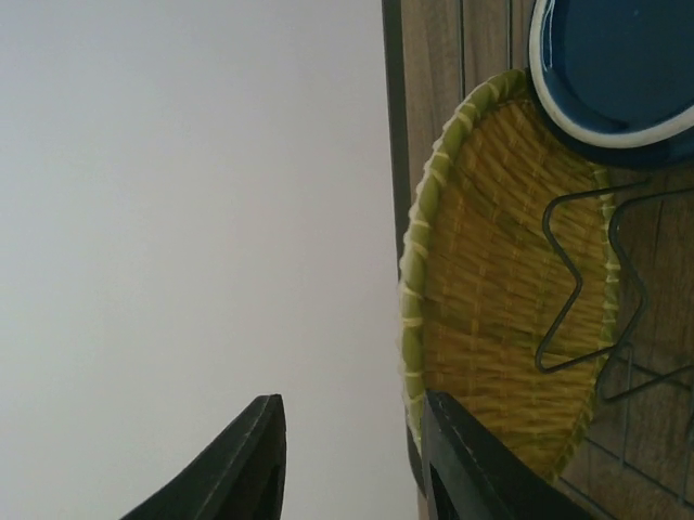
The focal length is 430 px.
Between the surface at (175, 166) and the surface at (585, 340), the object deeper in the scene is the surface at (175, 166).
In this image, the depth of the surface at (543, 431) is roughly 182 millimetres.
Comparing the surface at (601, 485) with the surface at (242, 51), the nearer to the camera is the surface at (601, 485).
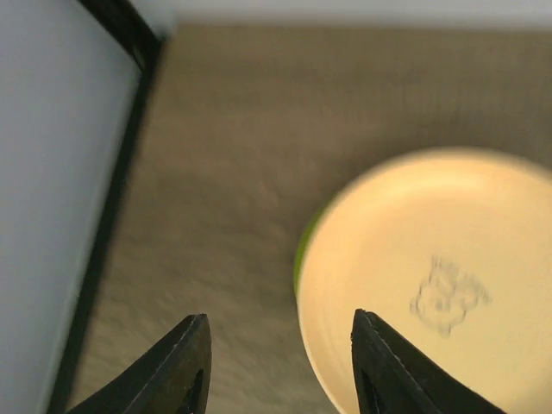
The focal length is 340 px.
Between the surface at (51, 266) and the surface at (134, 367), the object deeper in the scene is the surface at (51, 266).
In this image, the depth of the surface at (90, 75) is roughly 346 millimetres.
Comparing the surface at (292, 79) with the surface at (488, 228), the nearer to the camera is the surface at (488, 228).
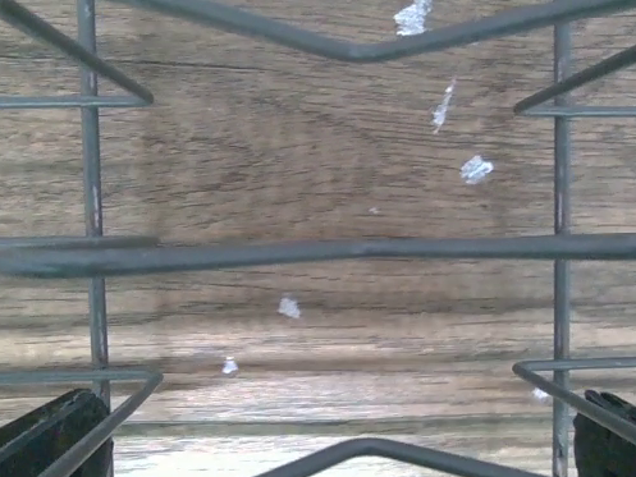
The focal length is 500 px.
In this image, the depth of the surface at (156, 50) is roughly 132 millimetres.
